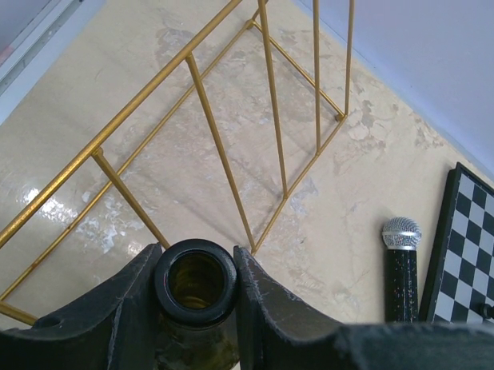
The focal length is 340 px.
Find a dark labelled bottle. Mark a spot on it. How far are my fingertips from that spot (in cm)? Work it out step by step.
Where the fingertips would meet: at (197, 251), depth ≈ 14.8 cm
Dark labelled bottle: at (195, 271), depth ≈ 13.3 cm
Ahead = object depth - fingertip depth = 13.3 - 14.8 = -1.5 cm
Right of the fingertips ≈ 0.0 cm
Down from the fingertips ≈ 0.5 cm
Total distance = √(ahead² + right² + down²) = √((-1.5)² + 0.0² + 0.5²) = 1.6 cm
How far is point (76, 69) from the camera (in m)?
0.385
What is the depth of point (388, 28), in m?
0.536
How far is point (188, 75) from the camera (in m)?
0.438
